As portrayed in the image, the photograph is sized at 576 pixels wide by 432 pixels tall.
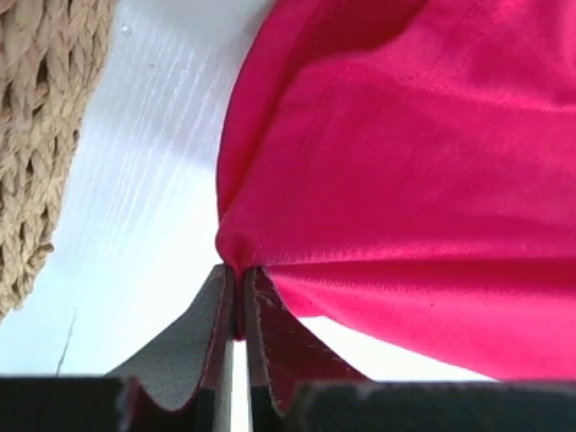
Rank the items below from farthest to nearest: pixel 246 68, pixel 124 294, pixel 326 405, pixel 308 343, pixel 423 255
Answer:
1. pixel 124 294
2. pixel 423 255
3. pixel 246 68
4. pixel 308 343
5. pixel 326 405

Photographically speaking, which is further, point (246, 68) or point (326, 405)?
point (246, 68)

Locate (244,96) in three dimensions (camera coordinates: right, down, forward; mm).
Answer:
(-15, -39, 180)

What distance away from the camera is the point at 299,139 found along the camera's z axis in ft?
0.61

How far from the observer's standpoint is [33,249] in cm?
19.9

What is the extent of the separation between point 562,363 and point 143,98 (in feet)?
0.63

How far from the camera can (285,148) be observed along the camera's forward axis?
0.612 feet

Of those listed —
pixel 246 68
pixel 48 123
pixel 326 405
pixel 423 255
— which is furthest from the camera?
pixel 423 255

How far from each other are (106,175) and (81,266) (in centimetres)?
5.1

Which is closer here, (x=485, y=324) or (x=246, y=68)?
(x=246, y=68)

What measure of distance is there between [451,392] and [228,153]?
0.534 feet

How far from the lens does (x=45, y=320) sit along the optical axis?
259 millimetres

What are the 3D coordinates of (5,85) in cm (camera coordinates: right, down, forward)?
(-6.3, -2.9, 11.6)

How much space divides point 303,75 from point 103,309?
14.9 centimetres

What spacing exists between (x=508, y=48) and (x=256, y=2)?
0.257ft

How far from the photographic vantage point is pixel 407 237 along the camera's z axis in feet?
0.64

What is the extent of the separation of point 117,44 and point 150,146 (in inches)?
1.56

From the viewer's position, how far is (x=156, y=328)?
0.26 metres

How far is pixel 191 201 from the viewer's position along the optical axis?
218 millimetres

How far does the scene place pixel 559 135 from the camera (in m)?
0.19

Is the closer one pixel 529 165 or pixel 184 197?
pixel 529 165

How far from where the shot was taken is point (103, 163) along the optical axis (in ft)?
0.69

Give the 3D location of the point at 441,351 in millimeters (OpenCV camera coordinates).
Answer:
(59, 53, 225)
